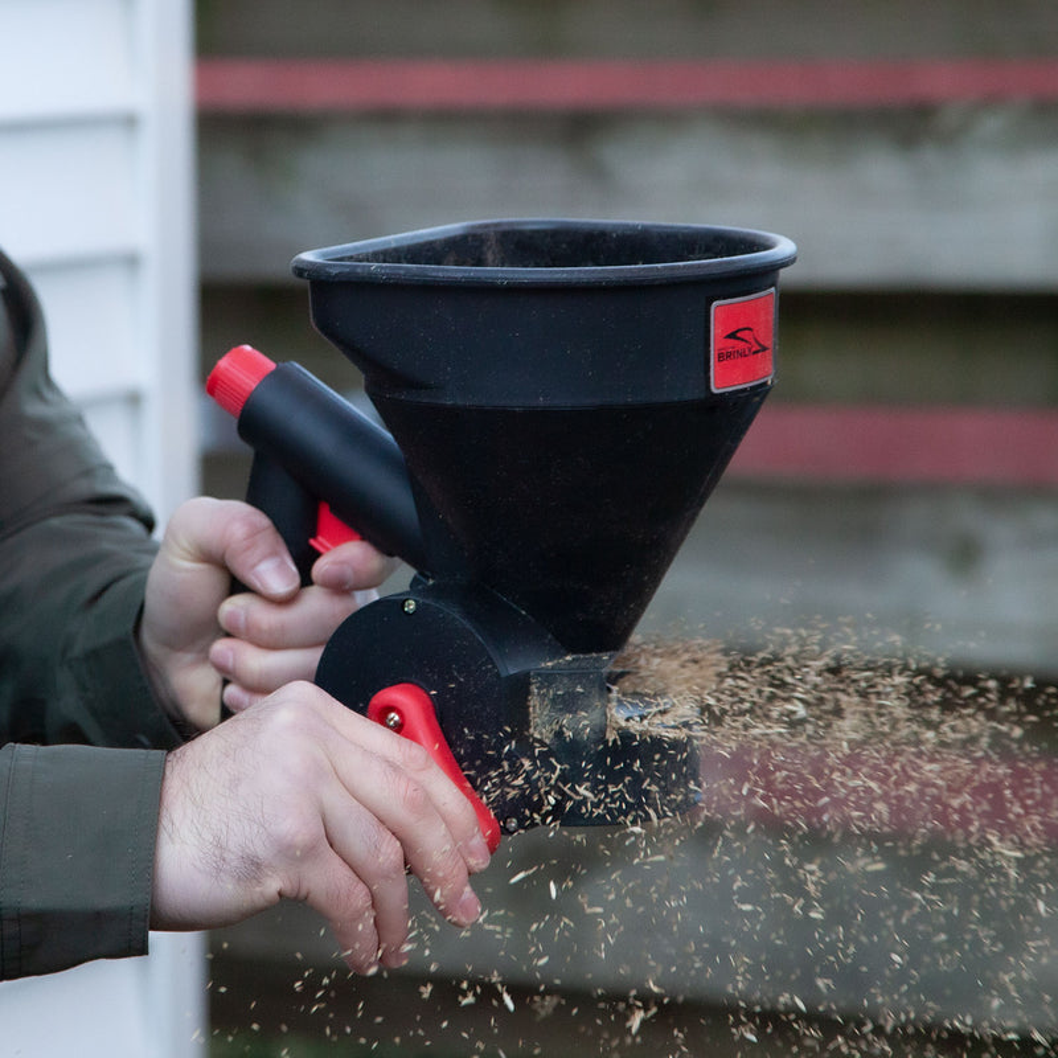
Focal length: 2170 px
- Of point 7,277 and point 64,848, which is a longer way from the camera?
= point 7,277
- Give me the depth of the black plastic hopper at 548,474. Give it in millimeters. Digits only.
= 912
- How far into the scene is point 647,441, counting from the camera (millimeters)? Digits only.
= 904
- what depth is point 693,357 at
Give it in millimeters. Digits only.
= 892
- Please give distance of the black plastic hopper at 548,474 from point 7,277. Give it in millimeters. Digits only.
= 516
